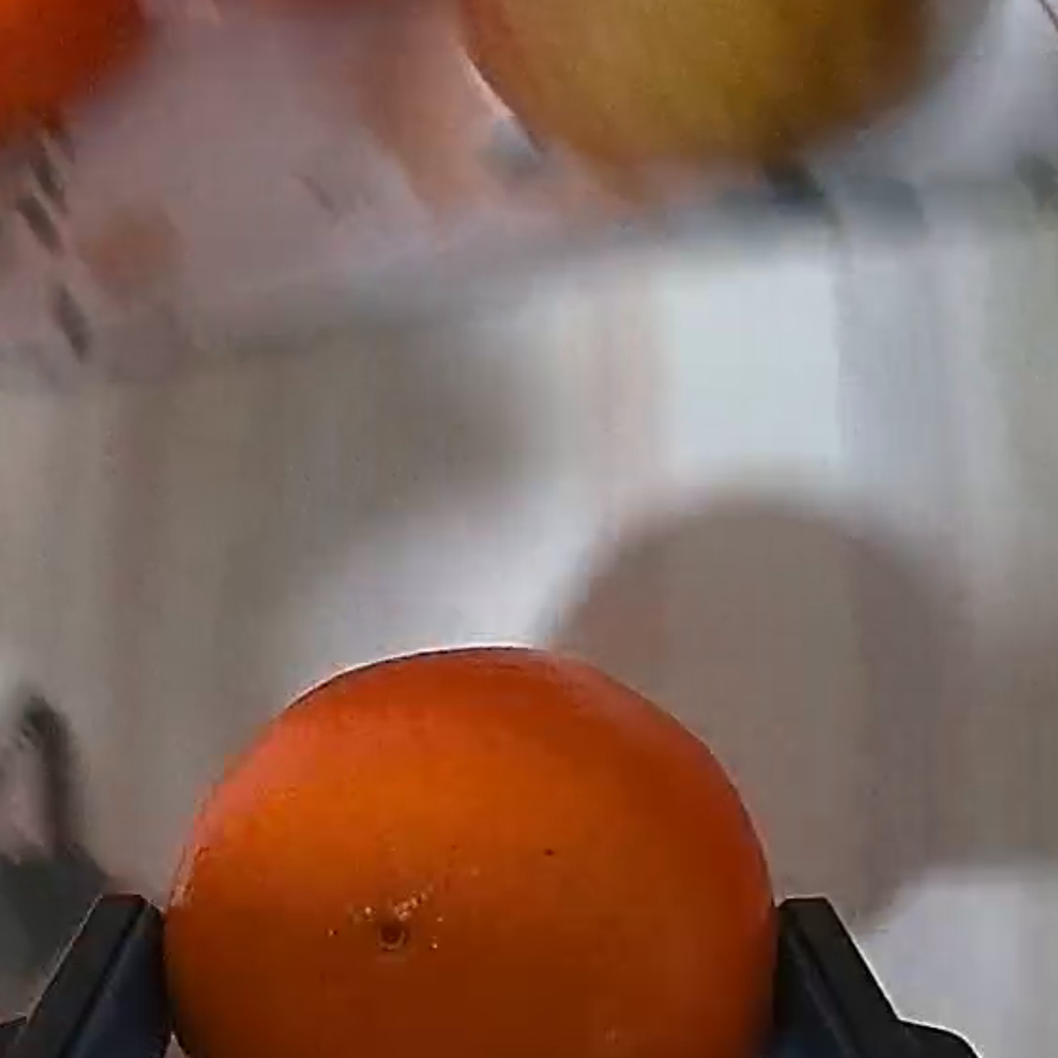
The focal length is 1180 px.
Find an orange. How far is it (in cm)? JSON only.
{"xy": [472, 906], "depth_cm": 8.9}
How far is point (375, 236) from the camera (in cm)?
18.4
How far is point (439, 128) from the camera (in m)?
0.183
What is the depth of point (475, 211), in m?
0.176
